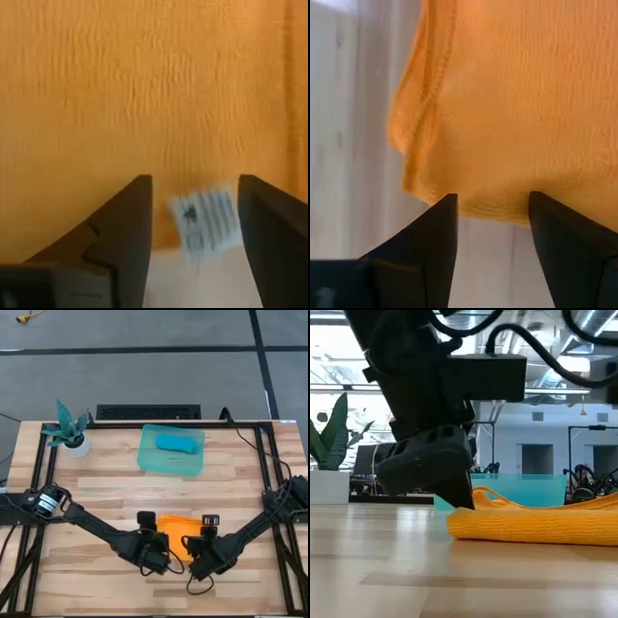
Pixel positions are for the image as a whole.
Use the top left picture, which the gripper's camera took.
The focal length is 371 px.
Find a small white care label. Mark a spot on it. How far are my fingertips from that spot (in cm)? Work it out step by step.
Where the fingertips would meet: at (196, 187), depth ≈ 10.9 cm
Small white care label: at (205, 223), depth ≈ 11.6 cm
Forward = object depth - fingertip depth = 11.6 - 10.9 = 0.7 cm
Right of the fingertips ≈ 0.4 cm
Down from the fingertips ≈ 1.2 cm
Total distance = √(forward² + right² + down²) = √(0.7² + 0.4² + 1.2²) = 1.4 cm
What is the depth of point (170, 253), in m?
0.136
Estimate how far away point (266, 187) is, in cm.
9.5
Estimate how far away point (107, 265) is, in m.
0.058
